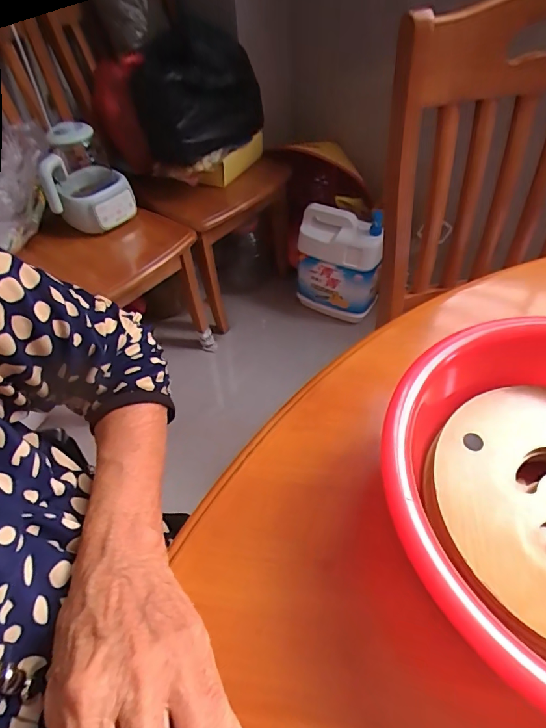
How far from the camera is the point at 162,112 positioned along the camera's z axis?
3.565 ft

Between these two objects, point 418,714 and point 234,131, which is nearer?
point 418,714

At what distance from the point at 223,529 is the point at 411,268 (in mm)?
1199

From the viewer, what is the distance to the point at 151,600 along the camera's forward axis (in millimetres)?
225

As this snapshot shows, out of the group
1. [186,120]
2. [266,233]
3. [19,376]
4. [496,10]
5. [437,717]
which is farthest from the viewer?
[266,233]

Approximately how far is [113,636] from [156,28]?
1308 mm

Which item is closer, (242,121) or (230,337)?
(242,121)

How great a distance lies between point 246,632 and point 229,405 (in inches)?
48.67

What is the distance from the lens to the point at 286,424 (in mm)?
334

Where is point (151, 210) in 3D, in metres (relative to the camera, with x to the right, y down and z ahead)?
(-0.331, -0.419, 1.156)

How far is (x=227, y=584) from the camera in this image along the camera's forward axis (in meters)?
0.26

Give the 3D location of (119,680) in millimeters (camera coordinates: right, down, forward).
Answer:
(-68, 140, 187)

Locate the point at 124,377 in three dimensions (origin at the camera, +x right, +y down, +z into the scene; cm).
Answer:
(-11.4, 1.1, 32.5)

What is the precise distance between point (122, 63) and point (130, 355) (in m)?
1.08

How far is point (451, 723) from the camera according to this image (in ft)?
0.69

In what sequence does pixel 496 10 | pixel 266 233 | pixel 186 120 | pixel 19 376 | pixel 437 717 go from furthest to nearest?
pixel 266 233 → pixel 186 120 → pixel 496 10 → pixel 19 376 → pixel 437 717

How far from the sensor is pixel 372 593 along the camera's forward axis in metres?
0.25

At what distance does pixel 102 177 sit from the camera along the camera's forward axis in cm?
111.3

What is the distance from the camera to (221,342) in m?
1.49

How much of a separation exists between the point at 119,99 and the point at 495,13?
934 millimetres

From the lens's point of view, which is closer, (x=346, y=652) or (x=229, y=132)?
(x=346, y=652)

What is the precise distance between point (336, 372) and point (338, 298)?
104.3 centimetres

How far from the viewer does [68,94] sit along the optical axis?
3.625ft
